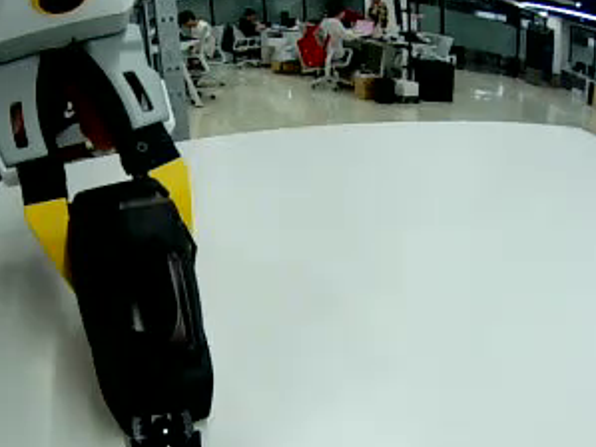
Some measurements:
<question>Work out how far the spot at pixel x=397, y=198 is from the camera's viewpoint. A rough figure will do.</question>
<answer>369 mm.</answer>
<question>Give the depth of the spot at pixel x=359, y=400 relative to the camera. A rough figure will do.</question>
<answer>172 mm.</answer>
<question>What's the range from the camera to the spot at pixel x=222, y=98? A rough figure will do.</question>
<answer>4237 mm.</answer>
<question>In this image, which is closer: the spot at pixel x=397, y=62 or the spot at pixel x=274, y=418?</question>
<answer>The spot at pixel x=274, y=418.</answer>
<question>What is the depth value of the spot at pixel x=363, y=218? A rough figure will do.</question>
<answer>331 mm.</answer>
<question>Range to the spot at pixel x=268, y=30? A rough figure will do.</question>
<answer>5431 mm.</answer>
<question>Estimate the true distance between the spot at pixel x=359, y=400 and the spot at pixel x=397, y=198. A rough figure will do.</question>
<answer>228 mm.</answer>
